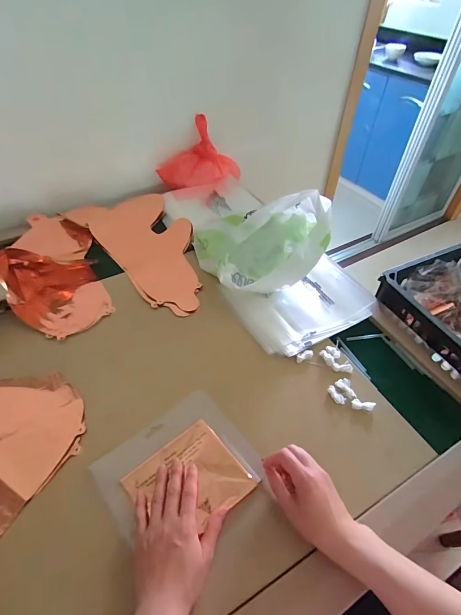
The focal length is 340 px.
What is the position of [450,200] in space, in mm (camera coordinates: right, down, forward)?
(1466, -710, 2235)

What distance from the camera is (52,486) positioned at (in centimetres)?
43.9

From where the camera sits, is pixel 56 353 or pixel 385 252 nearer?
pixel 56 353

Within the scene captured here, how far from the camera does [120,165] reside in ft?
2.853

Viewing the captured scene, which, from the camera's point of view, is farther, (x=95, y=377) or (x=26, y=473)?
(x=95, y=377)

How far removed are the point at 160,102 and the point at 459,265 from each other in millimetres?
832

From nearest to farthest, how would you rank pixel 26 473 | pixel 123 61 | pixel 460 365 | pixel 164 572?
1. pixel 164 572
2. pixel 26 473
3. pixel 460 365
4. pixel 123 61

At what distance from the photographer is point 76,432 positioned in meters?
0.494

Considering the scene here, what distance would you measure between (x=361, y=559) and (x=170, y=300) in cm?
49.5

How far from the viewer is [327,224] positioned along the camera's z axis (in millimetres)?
671

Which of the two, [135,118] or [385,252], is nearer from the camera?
[135,118]

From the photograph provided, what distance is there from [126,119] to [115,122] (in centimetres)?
3.0

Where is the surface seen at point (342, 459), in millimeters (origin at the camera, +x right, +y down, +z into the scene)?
(162, 219, 484)

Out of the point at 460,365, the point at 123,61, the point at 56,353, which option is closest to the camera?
the point at 460,365

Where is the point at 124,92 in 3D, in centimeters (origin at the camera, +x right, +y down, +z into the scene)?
(-25.3, -51.4, 80.2)

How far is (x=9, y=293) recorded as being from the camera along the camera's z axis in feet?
2.066

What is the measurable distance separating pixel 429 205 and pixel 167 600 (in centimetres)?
245.6

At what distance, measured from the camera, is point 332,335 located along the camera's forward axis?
61.8 centimetres

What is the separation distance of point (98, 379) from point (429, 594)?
66.1cm

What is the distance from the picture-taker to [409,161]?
1.869m

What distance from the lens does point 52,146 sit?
774 mm

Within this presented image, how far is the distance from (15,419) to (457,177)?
2587 millimetres

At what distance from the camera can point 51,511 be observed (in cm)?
42.0
